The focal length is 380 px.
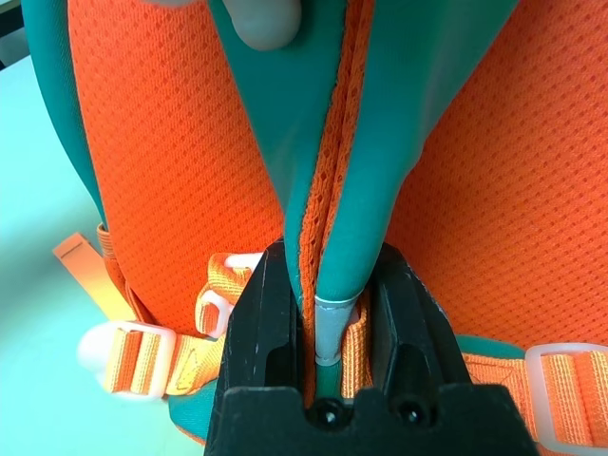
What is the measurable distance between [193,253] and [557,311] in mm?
126

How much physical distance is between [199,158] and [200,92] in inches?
0.80

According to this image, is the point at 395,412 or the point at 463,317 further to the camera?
the point at 463,317

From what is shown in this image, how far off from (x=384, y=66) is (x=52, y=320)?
0.991ft

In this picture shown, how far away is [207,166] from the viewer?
0.121 m

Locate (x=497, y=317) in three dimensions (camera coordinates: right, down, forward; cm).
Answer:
(6.8, 3.1, 12.6)

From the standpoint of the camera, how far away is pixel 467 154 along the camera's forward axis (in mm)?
102

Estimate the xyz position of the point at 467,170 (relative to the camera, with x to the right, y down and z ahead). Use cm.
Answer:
(4.7, -1.6, 10.4)

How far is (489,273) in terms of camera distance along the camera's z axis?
0.119m

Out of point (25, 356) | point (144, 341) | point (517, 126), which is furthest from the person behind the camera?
point (25, 356)

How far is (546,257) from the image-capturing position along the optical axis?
11.2 cm

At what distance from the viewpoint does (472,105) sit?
9.5cm

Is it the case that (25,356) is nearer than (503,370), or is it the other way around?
(503,370)

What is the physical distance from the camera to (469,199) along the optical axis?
0.108m

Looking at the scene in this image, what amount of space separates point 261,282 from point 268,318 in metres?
0.014

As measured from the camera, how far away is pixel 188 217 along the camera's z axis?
0.133 meters

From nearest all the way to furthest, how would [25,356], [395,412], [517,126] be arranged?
[395,412]
[517,126]
[25,356]

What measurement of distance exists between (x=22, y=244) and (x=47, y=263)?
4.6 centimetres

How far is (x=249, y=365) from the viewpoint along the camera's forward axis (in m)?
0.073

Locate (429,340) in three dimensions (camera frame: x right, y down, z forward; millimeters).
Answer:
(28, 24, 79)

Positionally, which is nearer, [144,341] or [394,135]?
[394,135]

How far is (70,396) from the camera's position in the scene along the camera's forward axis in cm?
23.1

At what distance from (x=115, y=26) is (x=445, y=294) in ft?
0.435
